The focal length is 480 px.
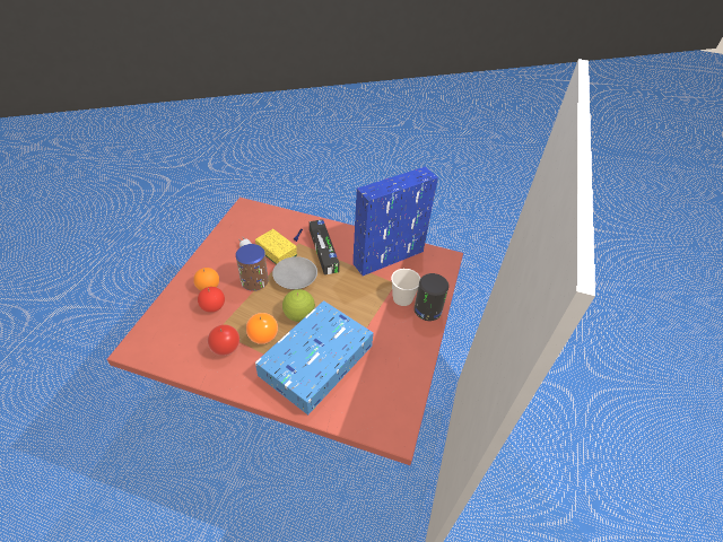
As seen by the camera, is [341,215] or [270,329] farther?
[341,215]

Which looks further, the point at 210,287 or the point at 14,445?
the point at 14,445

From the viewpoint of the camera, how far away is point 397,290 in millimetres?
1230

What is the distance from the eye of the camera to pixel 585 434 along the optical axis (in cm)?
178.3

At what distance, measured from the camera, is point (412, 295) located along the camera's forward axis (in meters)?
1.242

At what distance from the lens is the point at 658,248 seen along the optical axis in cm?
252.0

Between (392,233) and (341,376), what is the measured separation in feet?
1.340

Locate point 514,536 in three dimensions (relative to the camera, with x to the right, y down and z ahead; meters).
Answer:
(0.488, 0.848, 1.529)

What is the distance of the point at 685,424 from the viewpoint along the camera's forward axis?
1832 millimetres

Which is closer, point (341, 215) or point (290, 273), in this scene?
point (290, 273)

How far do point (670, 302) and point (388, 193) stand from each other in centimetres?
180.2

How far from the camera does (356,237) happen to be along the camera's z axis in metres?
1.286

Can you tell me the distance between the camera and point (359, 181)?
9.191 ft

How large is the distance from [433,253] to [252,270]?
53.1 cm

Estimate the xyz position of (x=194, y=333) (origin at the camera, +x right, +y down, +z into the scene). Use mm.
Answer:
(-410, 154, 1181)

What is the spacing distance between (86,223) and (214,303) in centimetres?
165.2

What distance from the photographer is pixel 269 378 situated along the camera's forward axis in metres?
1.069
